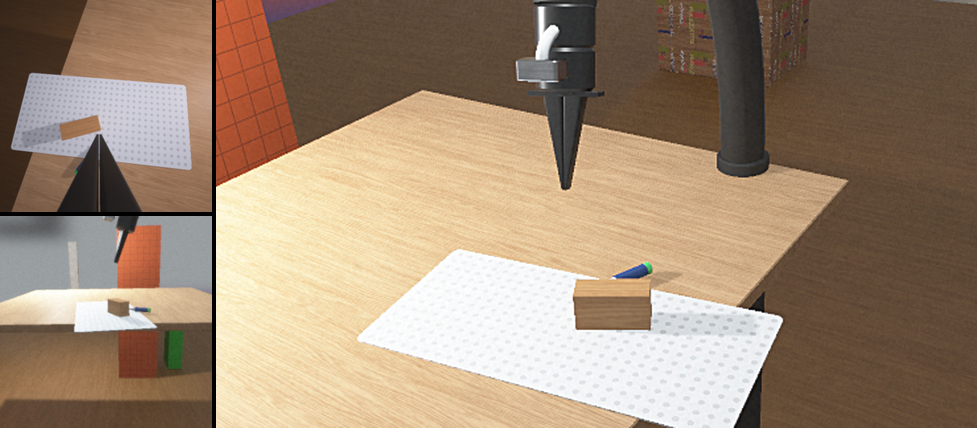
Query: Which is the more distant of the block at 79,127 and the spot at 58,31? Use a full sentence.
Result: In this photo, of the block at 79,127 and the spot at 58,31, the more distant one is the spot at 58,31.
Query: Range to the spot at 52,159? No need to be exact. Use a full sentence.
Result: The spot at 52,159 sits 0.31m from the camera.
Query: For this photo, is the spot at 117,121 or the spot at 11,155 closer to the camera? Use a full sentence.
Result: Of the spot at 117,121 and the spot at 11,155, the shallower in depth is the spot at 117,121.
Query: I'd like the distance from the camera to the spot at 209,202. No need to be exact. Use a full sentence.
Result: The camera sees the spot at 209,202 at a depth of 0.31m.
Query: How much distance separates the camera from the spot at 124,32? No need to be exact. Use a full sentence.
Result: The spot at 124,32 sits 0.37m from the camera.
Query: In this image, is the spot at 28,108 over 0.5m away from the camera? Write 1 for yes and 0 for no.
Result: 0
